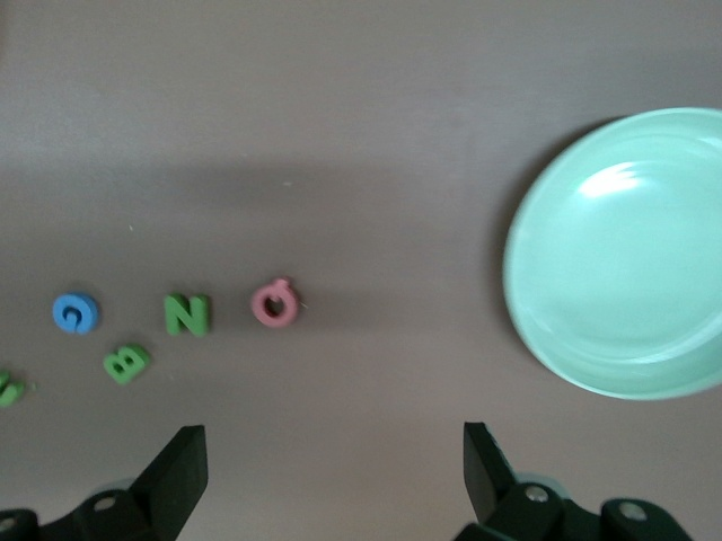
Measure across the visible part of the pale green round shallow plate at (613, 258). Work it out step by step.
Actual size ~ 19.0 cm
Opposite edges: (613, 123), (613, 396)
Apparent size = 396 - 123 = 273 px
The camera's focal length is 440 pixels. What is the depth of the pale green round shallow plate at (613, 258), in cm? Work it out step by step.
Distance from the camera = focal length * actual size / apparent size = 440 * 19.0 / 273 = 30.6 cm
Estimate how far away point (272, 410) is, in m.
0.354
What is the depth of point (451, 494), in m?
0.363
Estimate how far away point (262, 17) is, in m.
0.287
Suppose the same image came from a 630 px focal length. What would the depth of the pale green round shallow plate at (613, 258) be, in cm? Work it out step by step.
Distance from the camera = focal length * actual size / apparent size = 630 * 19.0 / 273 = 43.8 cm
